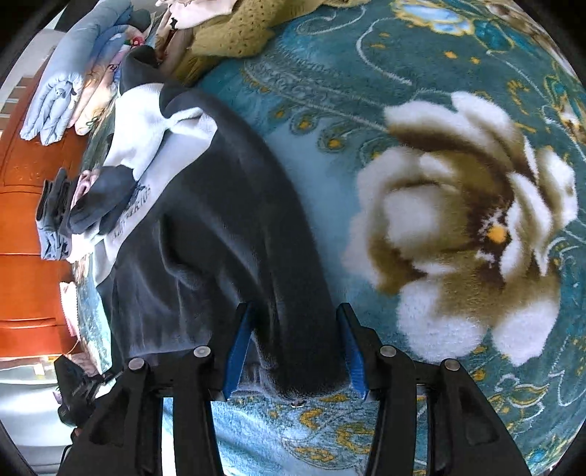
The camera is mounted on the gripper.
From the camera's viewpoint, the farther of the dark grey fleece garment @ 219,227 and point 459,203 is the dark grey fleece garment @ 219,227.
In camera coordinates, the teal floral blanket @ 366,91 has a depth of 11.3 centimetres.
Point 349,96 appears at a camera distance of 11.8 centimetres.
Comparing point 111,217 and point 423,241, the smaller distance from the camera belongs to point 423,241.
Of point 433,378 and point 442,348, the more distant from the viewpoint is point 442,348.
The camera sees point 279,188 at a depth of 13.2 centimetres.
